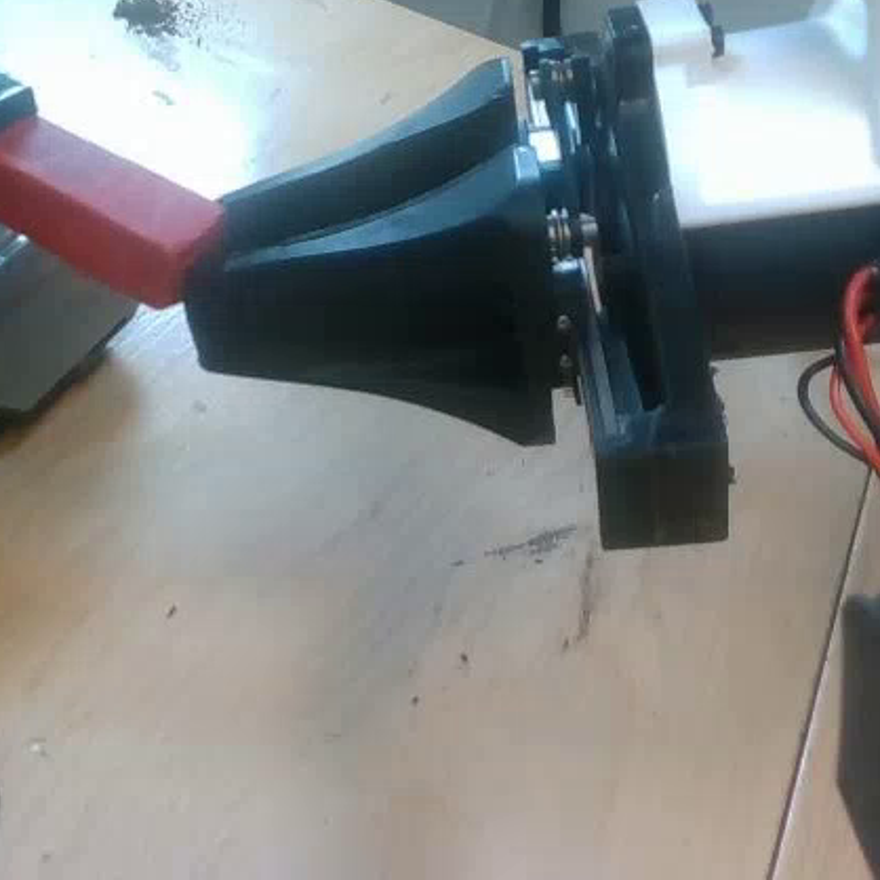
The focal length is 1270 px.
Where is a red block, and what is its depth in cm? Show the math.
Pixel: (95, 217)
Opposite edges: (65, 262), (116, 156)
Span in the image = √((116 - 65)² + (262 - 156)²) = 118 px
Real span ≈ 2.4 cm
Depth = focal length × real span / span in the image = 1270 × 2.4 / 118 = 25.8 cm
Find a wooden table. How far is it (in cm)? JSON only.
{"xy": [316, 628], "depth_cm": 37.1}
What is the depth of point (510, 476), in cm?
43.0
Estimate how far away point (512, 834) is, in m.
0.33
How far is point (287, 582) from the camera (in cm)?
38.0
